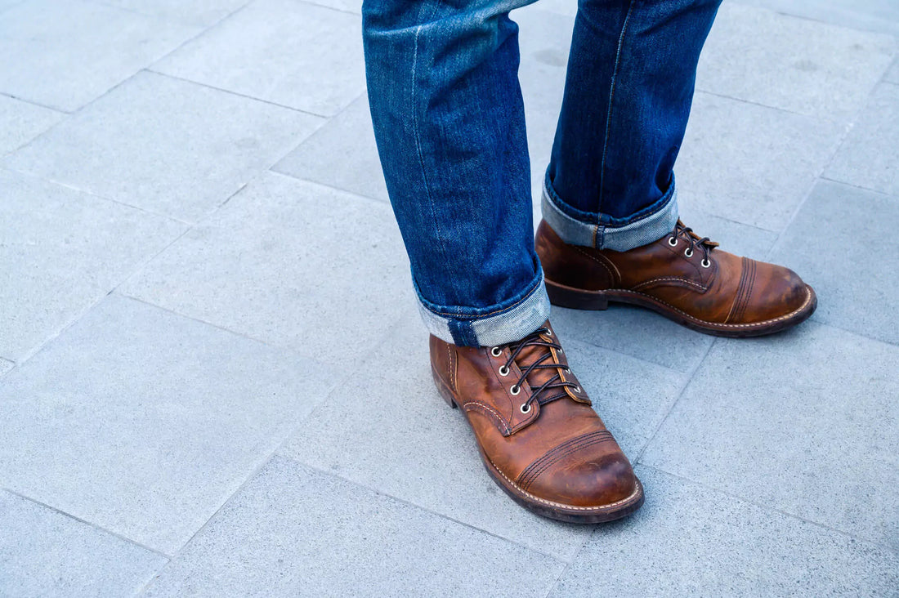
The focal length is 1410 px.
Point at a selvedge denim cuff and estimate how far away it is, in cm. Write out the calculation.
Position in the image: (611, 233)
Edge pixels: (543, 219), (674, 224)
Size in the image = sqrt((674 - 543)**2 + (224 - 219)**2) = 131 px
Real size ~ 13.5 cm
Depth = focal length * real size / size in the image = 1410 * 13.5 / 131 = 145.3 cm
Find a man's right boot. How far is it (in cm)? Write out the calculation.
Position in the image: (537, 428)
Edge pixels: (434, 336), (619, 516)
Size in the image = sqrt((619 - 434)**2 + (516 - 336)**2) = 258 px
Real size ~ 24.0 cm
Depth = focal length * real size / size in the image = 1410 * 24.0 / 258 = 131.2 cm
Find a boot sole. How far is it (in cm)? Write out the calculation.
Position in the image: (675, 314)
Edge pixels: (548, 292), (805, 319)
Size in the image = sqrt((805 - 548)**2 + (319 - 292)**2) = 258 px
Real size ~ 27.2 cm
Depth = focal length * real size / size in the image = 1410 * 27.2 / 258 = 148.7 cm
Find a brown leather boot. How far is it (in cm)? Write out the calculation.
Position in the image: (677, 283)
Edge pixels: (540, 261), (816, 304)
Size in the image = sqrt((816 - 540)**2 + (304 - 261)**2) = 279 px
Real size ~ 28.9 cm
Depth = focal length * real size / size in the image = 1410 * 28.9 / 279 = 146.1 cm
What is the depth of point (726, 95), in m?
1.894
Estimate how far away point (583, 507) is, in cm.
125.9
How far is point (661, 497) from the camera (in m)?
1.303
